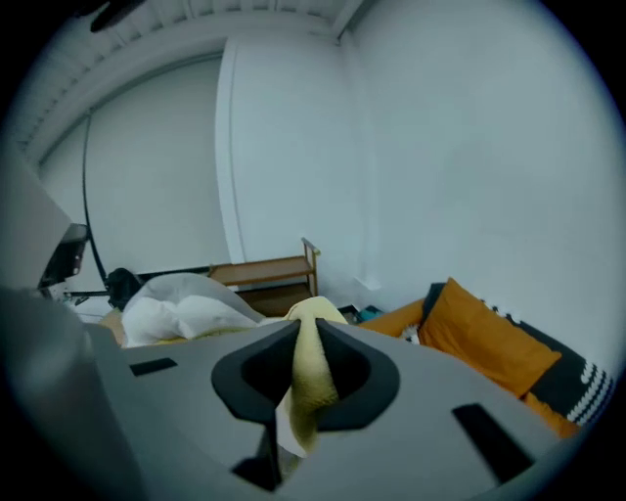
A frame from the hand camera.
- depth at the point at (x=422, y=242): 724 millimetres
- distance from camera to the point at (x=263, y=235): 1009 millimetres
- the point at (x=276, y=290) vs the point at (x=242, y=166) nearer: the point at (x=242, y=166)
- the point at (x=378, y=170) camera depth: 934 millimetres
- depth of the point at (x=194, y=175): 875 millimetres
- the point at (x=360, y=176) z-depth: 1059 millimetres
